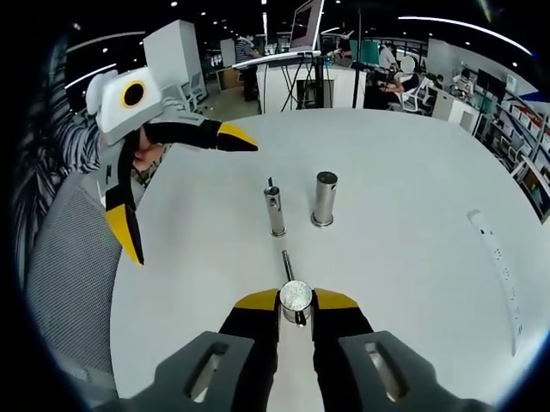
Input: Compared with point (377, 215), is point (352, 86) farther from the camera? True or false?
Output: true
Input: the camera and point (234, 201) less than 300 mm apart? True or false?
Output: true
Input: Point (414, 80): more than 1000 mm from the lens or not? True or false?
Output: true
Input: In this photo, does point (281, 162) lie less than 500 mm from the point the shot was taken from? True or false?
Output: true
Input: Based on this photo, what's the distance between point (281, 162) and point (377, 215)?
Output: 173 mm
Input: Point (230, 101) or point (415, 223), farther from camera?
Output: point (230, 101)
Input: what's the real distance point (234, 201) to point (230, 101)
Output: 3682 mm
